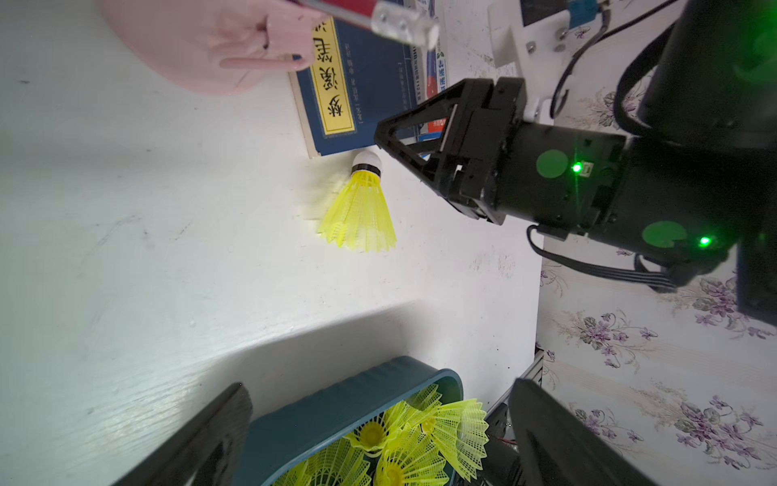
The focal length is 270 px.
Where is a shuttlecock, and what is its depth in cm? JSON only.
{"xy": [454, 424], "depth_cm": 26.8}
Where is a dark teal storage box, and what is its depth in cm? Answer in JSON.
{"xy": [292, 432], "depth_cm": 18.9}
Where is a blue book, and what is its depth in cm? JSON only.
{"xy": [357, 88], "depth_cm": 22.6}
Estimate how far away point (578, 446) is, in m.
0.066
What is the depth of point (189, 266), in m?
0.171
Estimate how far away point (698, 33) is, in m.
0.099
